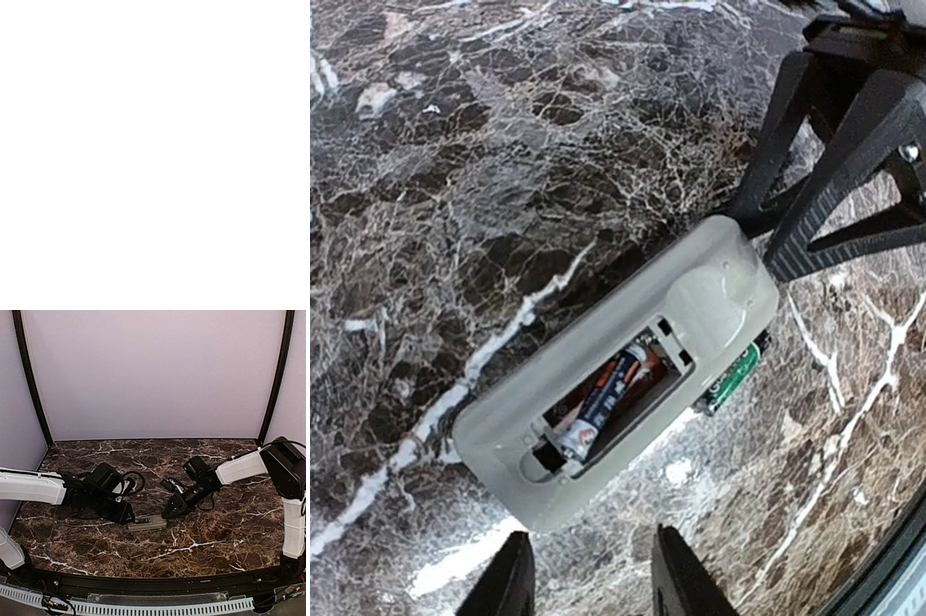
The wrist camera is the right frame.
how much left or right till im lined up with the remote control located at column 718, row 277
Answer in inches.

right: 1.8 in

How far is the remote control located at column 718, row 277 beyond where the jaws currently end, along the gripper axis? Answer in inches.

around 3.2 in

